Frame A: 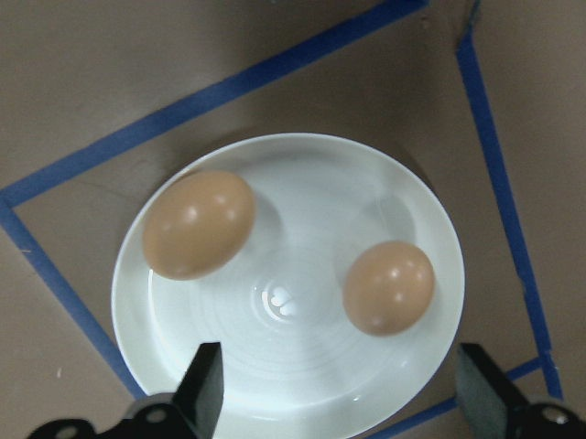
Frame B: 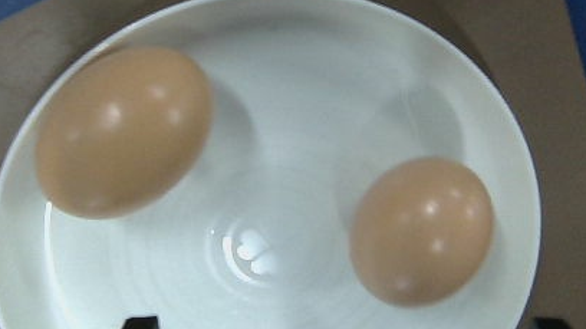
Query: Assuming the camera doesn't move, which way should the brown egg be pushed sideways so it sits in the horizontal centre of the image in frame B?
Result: Right.
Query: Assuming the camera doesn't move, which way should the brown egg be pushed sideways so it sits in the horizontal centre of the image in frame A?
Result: Right.
